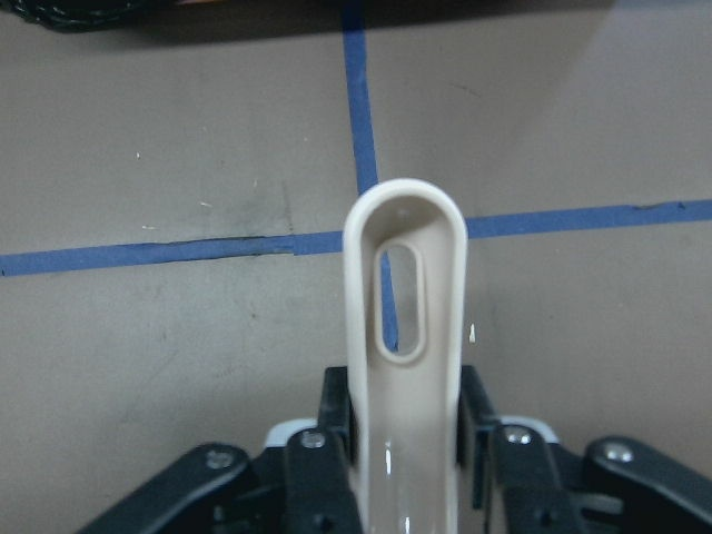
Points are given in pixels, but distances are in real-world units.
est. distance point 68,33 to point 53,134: 5.3 cm.
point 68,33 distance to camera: 25.7 cm.
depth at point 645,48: 25.7 cm.
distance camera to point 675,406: 22.7 cm.
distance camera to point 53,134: 24.8 cm.
